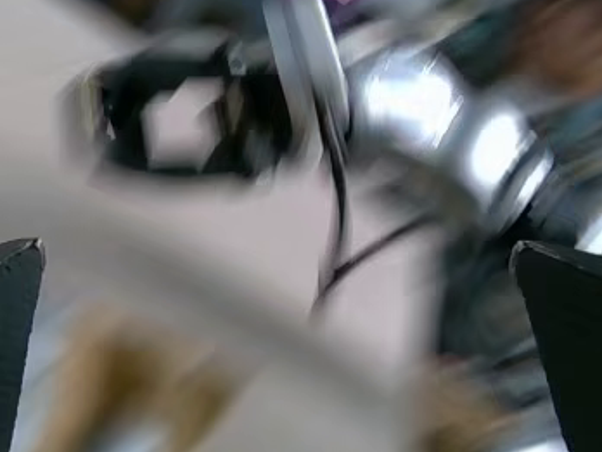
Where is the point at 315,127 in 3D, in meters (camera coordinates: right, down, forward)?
(0.007, -0.048, 0.337)

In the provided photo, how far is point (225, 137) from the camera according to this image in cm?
34.8

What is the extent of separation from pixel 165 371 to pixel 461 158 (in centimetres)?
18.1

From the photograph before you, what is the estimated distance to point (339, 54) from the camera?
338 millimetres

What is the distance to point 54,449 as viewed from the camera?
0.234 metres

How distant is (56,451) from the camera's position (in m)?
0.234

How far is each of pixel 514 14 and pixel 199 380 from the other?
0.797m

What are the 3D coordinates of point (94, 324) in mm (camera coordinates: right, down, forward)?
(-94, 45, 301)

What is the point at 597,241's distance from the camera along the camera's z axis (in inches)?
15.56

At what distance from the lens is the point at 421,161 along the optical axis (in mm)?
356

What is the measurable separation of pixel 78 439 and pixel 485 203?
228 millimetres

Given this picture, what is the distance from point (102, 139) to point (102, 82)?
0.096ft

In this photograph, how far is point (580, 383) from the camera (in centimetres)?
9.0

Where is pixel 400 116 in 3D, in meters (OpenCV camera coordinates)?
(0.049, -0.055, 0.351)

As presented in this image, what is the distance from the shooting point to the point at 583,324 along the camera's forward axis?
89 mm

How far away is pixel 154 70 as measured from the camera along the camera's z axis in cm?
33.5

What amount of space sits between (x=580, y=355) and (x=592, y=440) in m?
0.010

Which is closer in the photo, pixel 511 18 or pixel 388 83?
pixel 388 83

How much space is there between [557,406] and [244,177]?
26.8 cm
